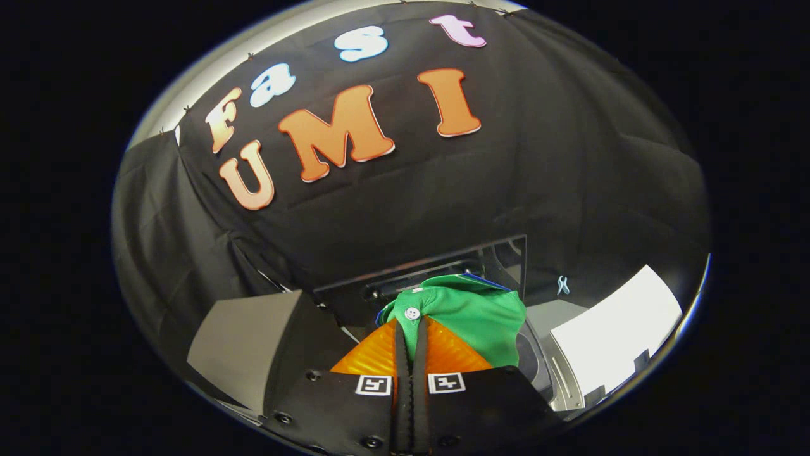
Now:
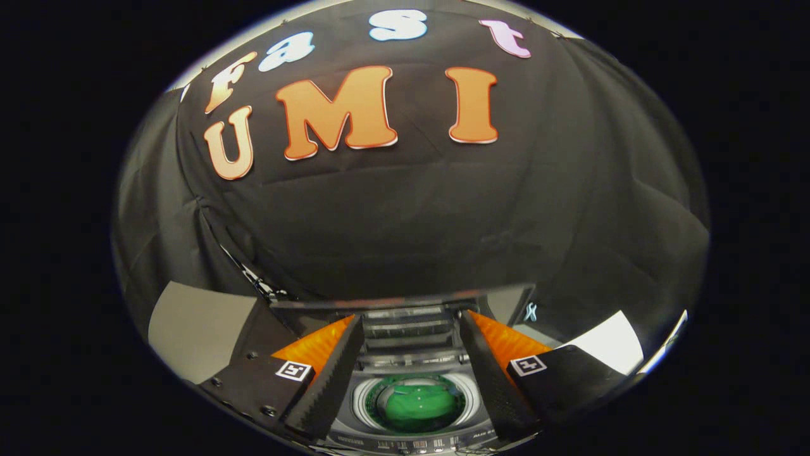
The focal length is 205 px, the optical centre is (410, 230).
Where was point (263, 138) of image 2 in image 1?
[277, 167]
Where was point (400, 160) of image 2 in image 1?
[402, 163]
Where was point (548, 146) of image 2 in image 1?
[530, 122]
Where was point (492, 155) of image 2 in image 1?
[481, 141]
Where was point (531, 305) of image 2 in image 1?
[562, 278]
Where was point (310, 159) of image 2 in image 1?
[324, 178]
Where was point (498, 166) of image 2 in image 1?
[489, 150]
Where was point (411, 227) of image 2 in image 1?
[428, 220]
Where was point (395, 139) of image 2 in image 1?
[393, 146]
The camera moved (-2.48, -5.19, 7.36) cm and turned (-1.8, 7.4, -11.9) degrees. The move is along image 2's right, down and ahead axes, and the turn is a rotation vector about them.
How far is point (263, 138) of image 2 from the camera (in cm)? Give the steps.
In image 1: (277, 167)
Lens distortion: too large to triangulate
Depth by eye ≈ 48.5 cm
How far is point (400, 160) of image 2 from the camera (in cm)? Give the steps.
In image 1: (402, 163)
Lens distortion: too large to triangulate
Depth by eye ≈ 60.0 cm
